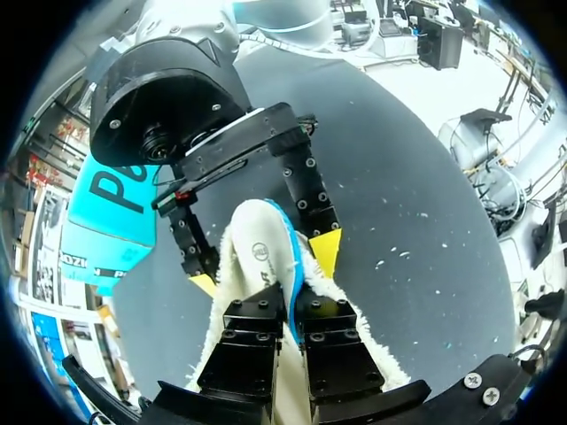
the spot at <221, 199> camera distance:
20.1 cm
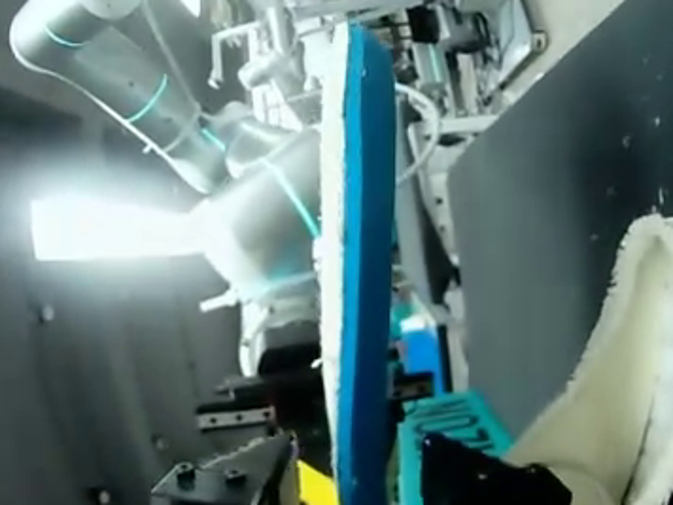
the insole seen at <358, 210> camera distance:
7.2 cm
